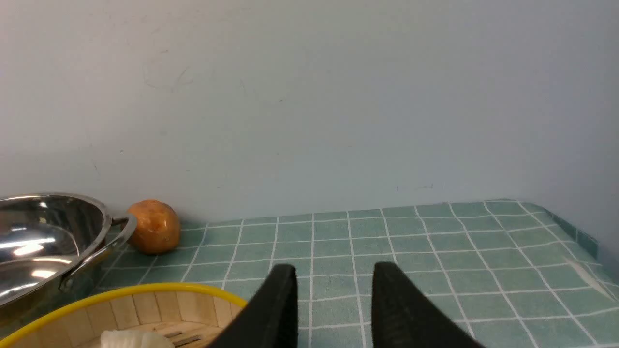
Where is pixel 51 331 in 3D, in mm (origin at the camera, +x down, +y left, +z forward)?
(118, 209, 344)

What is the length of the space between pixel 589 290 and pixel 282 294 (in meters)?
0.436

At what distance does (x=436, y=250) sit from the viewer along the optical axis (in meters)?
0.511

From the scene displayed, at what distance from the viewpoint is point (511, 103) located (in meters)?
0.561

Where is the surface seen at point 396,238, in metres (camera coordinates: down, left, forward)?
(0.070, -0.095, 0.539)

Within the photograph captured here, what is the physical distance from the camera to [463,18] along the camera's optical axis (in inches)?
20.26

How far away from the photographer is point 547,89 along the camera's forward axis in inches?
21.81

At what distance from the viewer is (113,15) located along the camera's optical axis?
0.500m

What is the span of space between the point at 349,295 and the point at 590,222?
0.417m

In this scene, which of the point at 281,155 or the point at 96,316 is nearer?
the point at 96,316

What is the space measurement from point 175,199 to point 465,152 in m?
0.399

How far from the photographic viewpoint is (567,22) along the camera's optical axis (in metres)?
0.520

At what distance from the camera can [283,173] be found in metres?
0.592

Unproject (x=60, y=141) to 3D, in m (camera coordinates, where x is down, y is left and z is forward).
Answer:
(-0.051, 0.328, 0.560)

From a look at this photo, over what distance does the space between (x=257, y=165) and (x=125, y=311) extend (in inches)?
10.16

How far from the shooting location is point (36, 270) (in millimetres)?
532

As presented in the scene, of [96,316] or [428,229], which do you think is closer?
[96,316]

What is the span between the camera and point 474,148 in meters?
0.586

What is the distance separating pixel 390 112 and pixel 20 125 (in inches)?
18.32

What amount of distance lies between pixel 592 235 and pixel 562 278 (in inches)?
10.03

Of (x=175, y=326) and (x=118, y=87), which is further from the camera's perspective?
(x=118, y=87)
